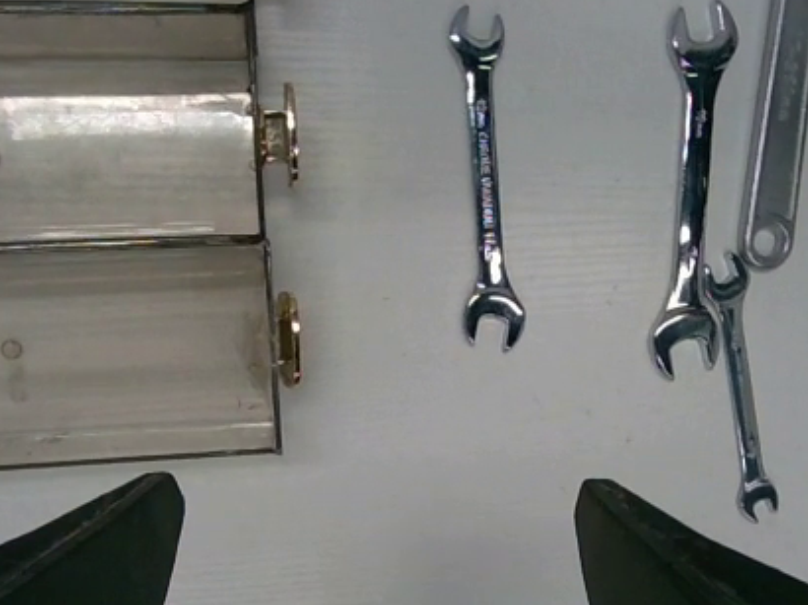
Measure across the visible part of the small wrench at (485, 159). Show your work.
Actual size ≈ 12.1 cm
Edges: (479, 39), (494, 315)
Size in the image = √((494 − 479)² + (315 − 39)²) = 276 px
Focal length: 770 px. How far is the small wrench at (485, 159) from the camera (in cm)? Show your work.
Distance from the camera = focal length × actual size ÷ size in the image = 770 × 12.1 ÷ 276 = 33.8 cm
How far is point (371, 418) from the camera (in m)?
0.35
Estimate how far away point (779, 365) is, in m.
0.38
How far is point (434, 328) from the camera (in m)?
0.35
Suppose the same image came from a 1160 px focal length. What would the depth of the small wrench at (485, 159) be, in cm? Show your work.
Distance from the camera = focal length × actual size ÷ size in the image = 1160 × 12.1 ÷ 276 = 50.9 cm
